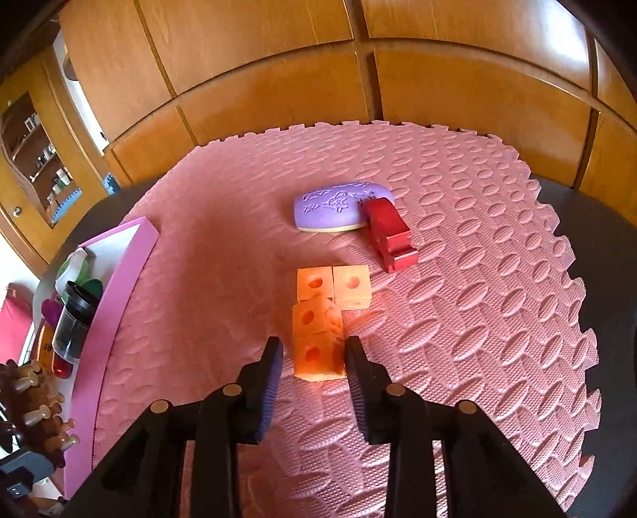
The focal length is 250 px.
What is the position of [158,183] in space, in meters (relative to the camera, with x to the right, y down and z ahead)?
(-0.284, -0.174, 0.361)

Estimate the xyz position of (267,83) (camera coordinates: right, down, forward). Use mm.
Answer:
(-76, -318, 304)

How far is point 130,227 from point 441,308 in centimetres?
31.7

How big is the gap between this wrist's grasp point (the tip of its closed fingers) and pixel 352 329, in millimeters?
23

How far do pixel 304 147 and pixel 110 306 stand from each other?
0.289 meters

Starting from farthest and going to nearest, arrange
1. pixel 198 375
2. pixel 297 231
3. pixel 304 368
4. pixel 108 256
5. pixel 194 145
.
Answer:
pixel 194 145 → pixel 108 256 → pixel 297 231 → pixel 198 375 → pixel 304 368

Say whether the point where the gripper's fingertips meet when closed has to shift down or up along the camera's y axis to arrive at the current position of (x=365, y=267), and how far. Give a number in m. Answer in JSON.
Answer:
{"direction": "up", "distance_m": 0.042}

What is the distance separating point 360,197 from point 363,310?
78 mm

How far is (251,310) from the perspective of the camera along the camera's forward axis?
0.516 feet

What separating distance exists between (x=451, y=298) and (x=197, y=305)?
17.6cm

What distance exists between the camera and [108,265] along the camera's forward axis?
0.233m

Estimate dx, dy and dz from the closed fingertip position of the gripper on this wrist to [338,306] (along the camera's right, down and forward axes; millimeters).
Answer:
(12, -21, 1)

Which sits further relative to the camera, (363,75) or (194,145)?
(194,145)

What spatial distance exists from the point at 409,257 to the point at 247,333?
108 millimetres

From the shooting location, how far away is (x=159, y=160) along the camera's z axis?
0.504 m

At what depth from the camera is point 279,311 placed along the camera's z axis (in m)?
0.153

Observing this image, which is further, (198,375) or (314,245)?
(314,245)

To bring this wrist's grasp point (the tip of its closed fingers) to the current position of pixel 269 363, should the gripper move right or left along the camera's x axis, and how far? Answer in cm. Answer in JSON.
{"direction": "left", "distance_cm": 1.9}

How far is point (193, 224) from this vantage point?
23.7 centimetres

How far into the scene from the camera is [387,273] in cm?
15.2

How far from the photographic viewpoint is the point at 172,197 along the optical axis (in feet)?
0.977

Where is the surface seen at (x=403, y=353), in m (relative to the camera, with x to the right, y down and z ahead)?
(0.048, 0.040, 0.121)

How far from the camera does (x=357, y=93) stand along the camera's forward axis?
0.940 ft

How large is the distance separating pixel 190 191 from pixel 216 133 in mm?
211

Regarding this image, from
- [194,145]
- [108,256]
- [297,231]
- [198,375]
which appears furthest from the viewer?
[194,145]

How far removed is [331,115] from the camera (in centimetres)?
33.0
